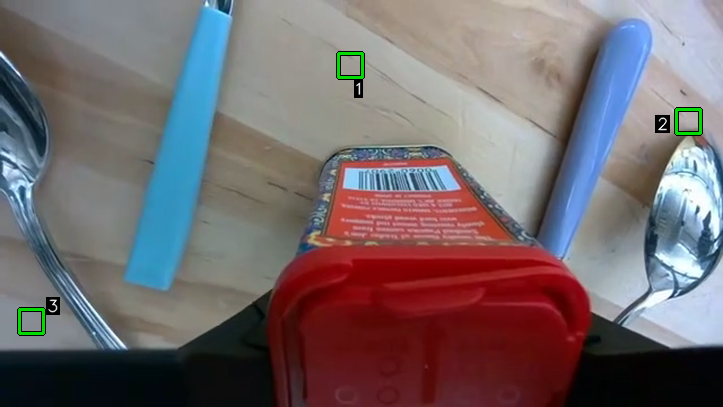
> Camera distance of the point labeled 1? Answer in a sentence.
In this image, the depth of the point labeled 1 is roughly 11.6 centimetres.
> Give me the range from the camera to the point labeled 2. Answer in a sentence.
From the lens, the point labeled 2 is about 13.7 centimetres away.
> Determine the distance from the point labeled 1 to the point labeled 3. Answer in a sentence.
Taking depth into account, the point labeled 1 and the point labeled 3 are 14.9 centimetres apart.
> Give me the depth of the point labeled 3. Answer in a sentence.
The range from the camera to the point labeled 3 is 13.5 centimetres.
